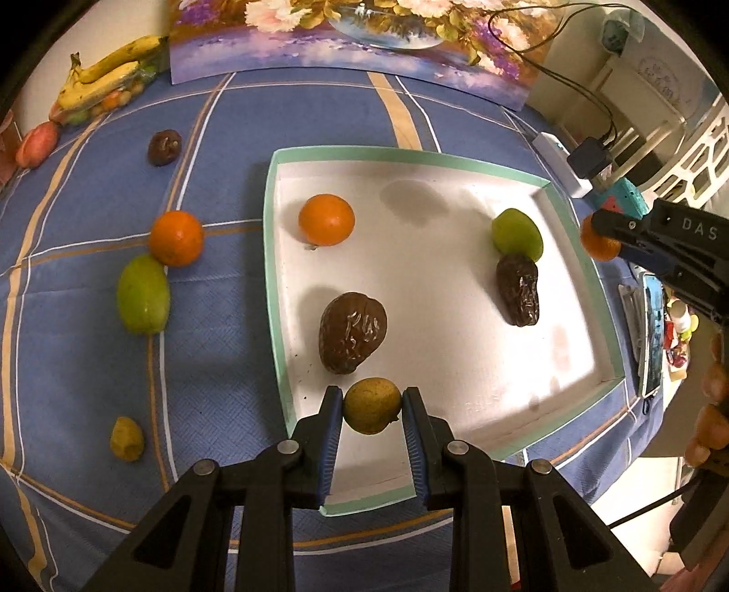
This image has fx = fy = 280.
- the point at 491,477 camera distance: 61 mm
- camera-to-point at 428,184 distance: 217 mm
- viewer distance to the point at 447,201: 216 mm
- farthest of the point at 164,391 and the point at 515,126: the point at 515,126
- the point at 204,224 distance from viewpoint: 164 mm
